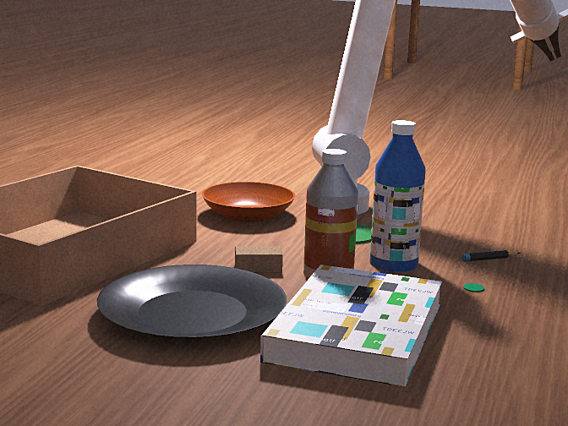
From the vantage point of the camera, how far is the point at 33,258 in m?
1.07

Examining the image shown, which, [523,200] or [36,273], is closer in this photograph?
[36,273]

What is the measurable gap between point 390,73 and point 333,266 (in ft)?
5.61

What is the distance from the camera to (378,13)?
1.38m

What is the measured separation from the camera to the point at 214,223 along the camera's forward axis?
140.1cm

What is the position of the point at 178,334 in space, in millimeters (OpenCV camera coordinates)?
(-112, 129, 996)

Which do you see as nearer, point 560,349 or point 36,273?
point 560,349

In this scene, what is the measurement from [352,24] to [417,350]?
1.973ft

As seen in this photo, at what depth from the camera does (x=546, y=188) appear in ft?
5.42

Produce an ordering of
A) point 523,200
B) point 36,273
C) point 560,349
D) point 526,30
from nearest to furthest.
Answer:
1. point 560,349
2. point 36,273
3. point 526,30
4. point 523,200

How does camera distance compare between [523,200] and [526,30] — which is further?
[523,200]

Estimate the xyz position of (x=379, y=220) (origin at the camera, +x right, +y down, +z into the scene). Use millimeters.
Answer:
(125, 9, 1218)

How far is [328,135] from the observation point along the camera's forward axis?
144.2 centimetres

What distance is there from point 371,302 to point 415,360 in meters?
0.10

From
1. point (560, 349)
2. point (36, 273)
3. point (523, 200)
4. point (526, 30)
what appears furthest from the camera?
point (523, 200)

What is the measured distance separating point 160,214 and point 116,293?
0.18m

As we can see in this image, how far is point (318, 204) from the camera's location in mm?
1159

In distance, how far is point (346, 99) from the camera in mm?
1416

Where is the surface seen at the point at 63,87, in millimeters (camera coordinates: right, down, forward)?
(-578, -330, 2467)

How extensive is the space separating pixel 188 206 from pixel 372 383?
460mm

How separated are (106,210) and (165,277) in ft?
0.95

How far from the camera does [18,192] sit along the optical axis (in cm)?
131.8

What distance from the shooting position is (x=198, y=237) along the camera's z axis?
4.393 ft
